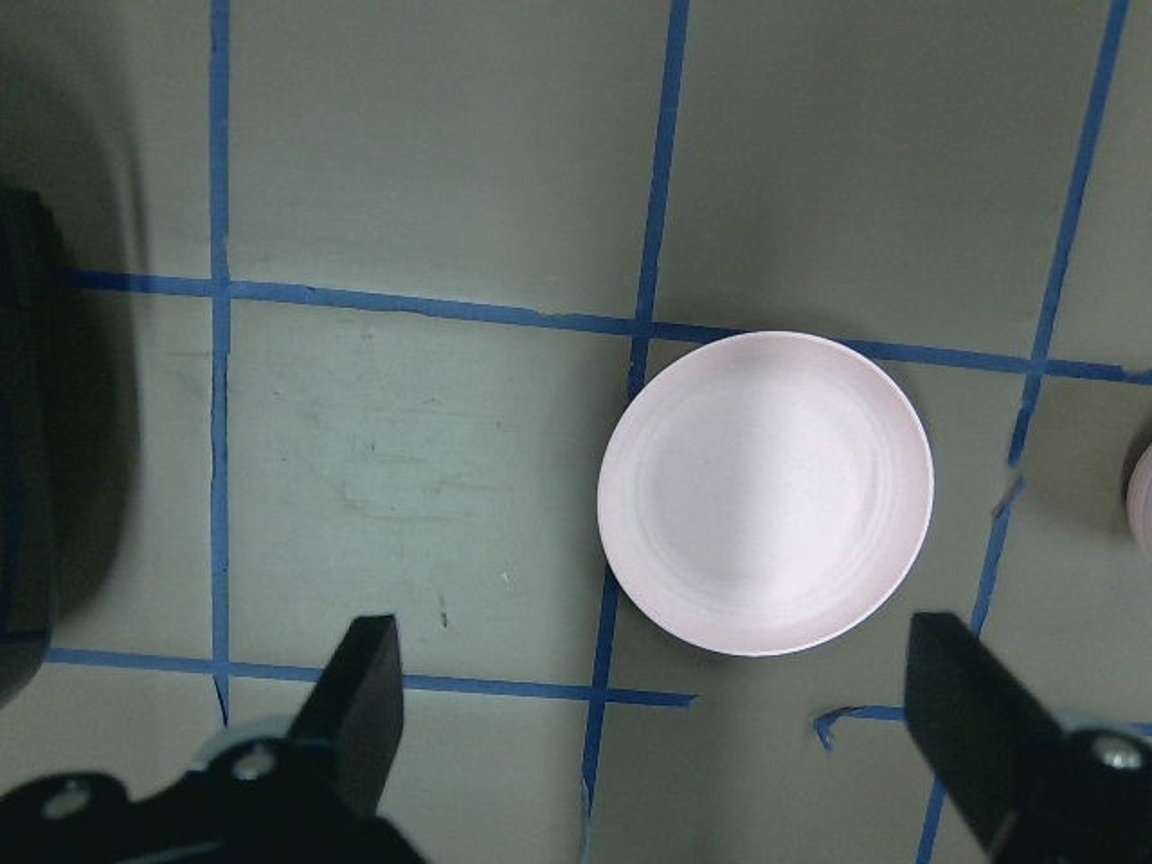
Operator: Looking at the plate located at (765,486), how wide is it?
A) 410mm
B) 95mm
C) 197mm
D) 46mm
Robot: C) 197mm
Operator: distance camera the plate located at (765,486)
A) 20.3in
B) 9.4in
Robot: A) 20.3in
